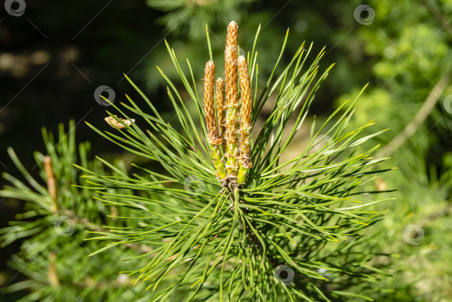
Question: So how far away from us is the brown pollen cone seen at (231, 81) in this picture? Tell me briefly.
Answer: The depth is 18.3 centimetres.

